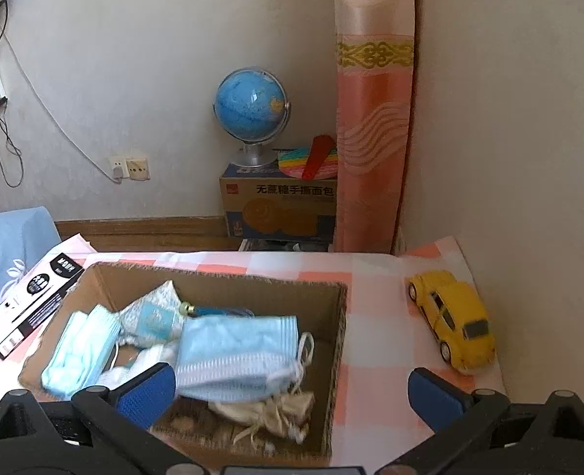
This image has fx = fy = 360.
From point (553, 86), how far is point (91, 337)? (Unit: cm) 40.3 cm
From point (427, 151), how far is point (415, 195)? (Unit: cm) 11.1 cm
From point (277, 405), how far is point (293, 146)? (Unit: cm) 103.0 cm
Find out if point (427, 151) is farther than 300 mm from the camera yep
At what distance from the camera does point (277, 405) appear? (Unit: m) 0.215 m
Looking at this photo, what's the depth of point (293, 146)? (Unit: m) 1.161 m
